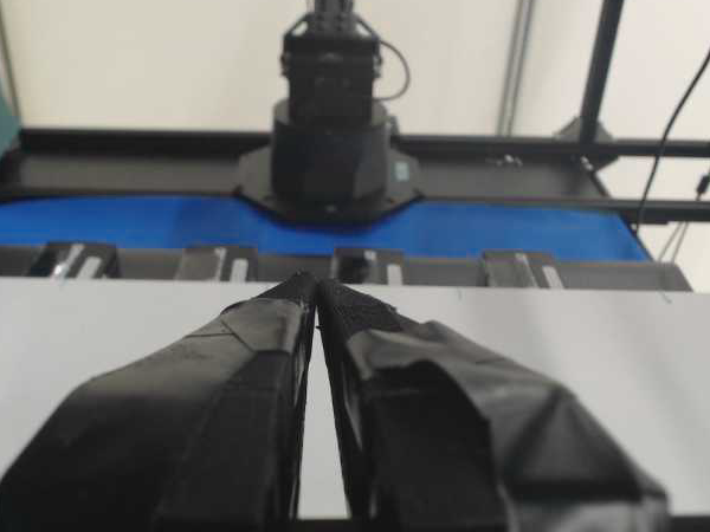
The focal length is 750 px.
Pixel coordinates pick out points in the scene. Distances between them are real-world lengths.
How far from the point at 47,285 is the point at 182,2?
1255 mm

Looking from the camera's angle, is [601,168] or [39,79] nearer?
[601,168]

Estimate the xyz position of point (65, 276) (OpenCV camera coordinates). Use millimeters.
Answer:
(-188, 7, 484)

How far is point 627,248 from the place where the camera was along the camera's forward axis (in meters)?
0.764

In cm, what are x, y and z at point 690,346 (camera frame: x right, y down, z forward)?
(16.0, 3.9, 36.3)

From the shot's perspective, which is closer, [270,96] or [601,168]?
[601,168]

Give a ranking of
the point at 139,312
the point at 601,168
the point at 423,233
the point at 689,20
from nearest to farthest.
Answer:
the point at 139,312, the point at 423,233, the point at 601,168, the point at 689,20

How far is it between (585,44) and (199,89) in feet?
2.636

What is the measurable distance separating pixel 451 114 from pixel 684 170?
567mm

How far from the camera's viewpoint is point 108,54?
155.1 cm

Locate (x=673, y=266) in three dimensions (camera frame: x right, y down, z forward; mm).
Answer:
(270, 0, 641)

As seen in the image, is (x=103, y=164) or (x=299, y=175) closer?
(x=299, y=175)

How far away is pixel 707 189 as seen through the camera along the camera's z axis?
1.045 metres

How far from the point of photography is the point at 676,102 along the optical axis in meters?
1.636

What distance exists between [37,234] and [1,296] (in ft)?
1.264

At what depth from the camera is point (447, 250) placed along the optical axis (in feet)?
2.427

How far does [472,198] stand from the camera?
837 mm

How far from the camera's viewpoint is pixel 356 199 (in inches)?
31.66

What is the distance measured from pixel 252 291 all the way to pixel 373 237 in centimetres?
38.2

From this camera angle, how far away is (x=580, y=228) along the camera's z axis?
79.6cm

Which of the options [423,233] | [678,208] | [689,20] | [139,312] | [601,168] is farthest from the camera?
[689,20]

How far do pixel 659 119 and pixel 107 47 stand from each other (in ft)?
3.912

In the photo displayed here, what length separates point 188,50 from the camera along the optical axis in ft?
5.082
